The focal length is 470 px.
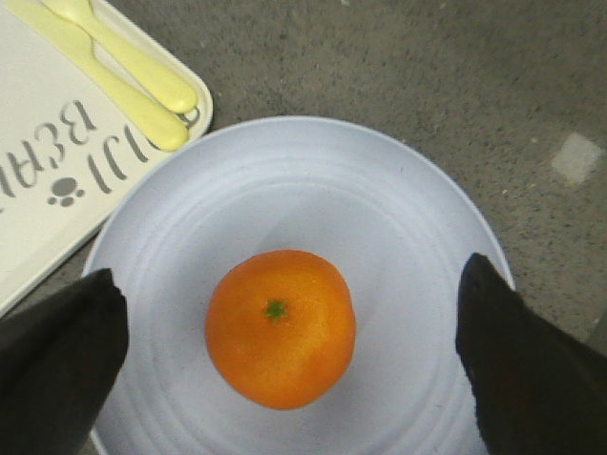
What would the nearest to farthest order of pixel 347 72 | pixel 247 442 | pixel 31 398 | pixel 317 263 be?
pixel 31 398
pixel 317 263
pixel 247 442
pixel 347 72

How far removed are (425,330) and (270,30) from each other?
0.23 m

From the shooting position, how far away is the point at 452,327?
267 millimetres

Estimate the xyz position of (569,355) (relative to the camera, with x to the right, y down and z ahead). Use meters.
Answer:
(0.039, 0.019, 0.071)

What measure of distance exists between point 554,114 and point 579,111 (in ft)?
0.06

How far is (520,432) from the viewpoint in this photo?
0.260ft

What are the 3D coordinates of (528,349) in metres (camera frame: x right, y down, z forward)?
(0.037, 0.020, 0.078)

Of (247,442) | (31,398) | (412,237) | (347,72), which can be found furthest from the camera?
(347,72)

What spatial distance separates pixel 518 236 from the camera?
0.29 m

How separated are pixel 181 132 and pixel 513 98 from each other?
0.748 ft

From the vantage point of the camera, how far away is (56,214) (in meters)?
0.28

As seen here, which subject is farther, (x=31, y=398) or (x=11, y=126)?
(x=11, y=126)

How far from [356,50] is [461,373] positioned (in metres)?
0.23

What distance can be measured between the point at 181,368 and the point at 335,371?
9.1 cm

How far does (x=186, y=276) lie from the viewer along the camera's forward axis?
0.896 feet

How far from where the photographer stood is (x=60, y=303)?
8.1cm

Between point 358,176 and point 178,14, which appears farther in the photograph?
point 178,14

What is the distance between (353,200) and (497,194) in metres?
0.09

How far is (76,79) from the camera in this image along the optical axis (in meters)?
0.31

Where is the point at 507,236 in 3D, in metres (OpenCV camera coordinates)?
(0.125, 0.005, 0.290)

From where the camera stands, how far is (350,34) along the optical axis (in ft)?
1.12

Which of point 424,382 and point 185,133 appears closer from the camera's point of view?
point 424,382

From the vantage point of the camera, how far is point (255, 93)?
1.051 feet
